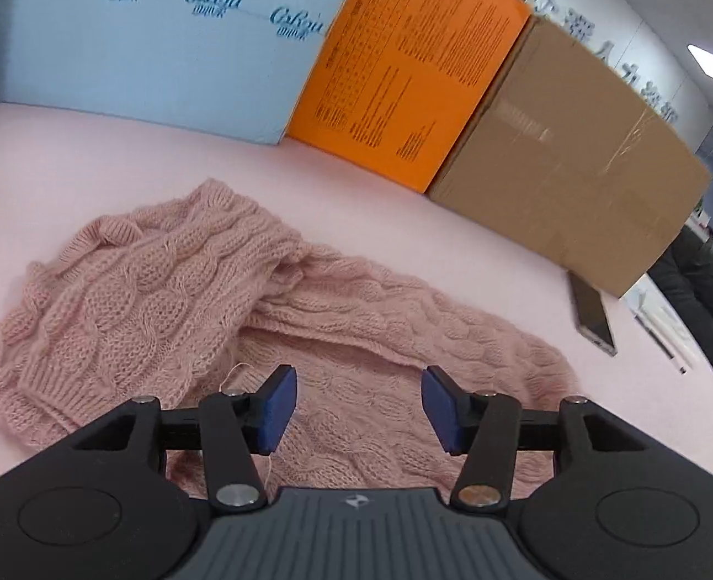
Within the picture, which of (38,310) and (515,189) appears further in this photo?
(515,189)

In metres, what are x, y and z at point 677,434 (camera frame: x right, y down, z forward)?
(0.403, 0.186, 0.381)

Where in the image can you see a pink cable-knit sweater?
[164, 301]

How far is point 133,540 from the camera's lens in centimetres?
4.8

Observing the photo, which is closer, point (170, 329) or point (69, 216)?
point (170, 329)

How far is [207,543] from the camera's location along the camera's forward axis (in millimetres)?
49

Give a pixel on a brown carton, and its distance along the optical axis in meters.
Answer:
(567,158), 0.469 meters

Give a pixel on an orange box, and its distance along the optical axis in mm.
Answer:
(413, 75), 429 mm

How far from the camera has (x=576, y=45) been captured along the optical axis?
0.378 metres

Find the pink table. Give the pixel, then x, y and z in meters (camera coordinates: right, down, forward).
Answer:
(413,224), at (0.062, -0.071, 0.447)

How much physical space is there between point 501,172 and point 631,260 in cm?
29.7

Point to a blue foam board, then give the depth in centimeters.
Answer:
[164,42], 31.2 centimeters

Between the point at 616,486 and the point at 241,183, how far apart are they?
36.2cm

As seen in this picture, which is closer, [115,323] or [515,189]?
[115,323]

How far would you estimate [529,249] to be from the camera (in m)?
0.565

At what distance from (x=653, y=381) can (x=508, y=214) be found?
31.6 cm

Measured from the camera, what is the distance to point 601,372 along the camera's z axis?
0.398m

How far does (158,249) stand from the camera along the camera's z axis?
0.183m

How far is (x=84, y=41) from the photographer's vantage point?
0.277 m

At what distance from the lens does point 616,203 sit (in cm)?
50.7

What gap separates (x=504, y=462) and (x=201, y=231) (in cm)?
18.7

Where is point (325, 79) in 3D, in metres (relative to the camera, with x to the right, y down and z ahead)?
(-0.036, -0.243, 0.435)
